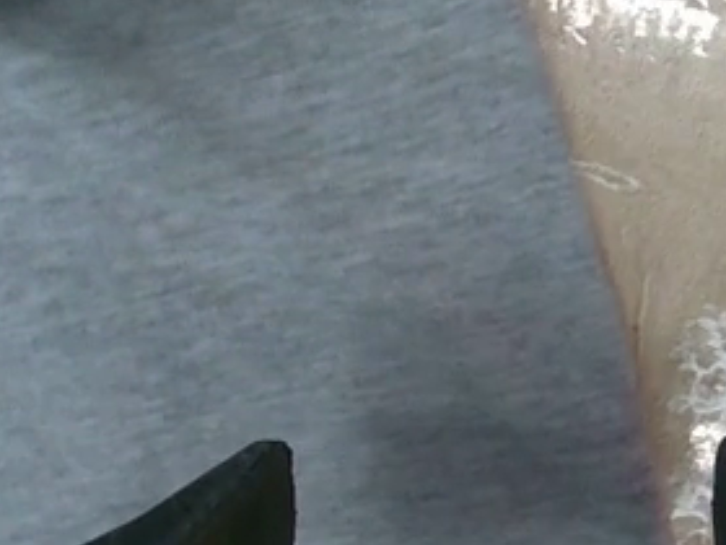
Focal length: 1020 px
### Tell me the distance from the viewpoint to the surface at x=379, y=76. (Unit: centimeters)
The surface at x=379, y=76 sits about 16 cm away.

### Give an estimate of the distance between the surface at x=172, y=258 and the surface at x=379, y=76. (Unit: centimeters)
The distance is about 4 cm.

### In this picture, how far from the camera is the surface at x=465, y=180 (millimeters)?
The depth is 165 mm.

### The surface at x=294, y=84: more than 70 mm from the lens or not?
yes

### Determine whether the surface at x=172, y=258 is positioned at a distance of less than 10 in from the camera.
yes

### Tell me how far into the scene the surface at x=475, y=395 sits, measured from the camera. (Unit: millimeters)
Close to 171 mm.

